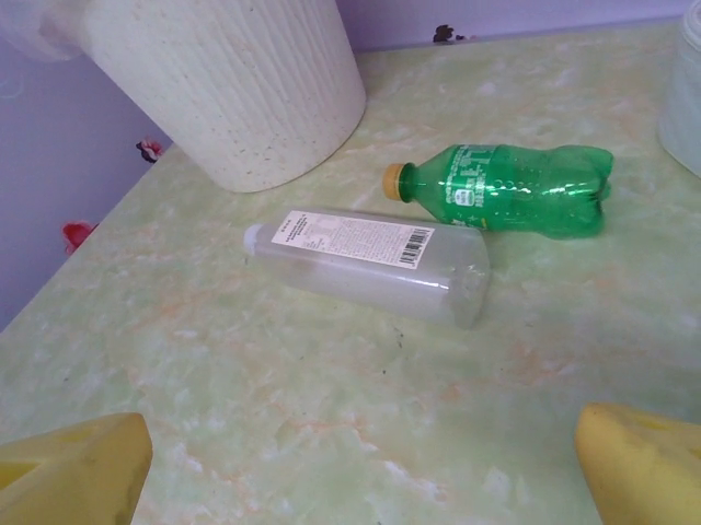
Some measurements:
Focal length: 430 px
<question>Figure out whether the green bottle lies left or right of the hand.</question>
<answer>right</answer>
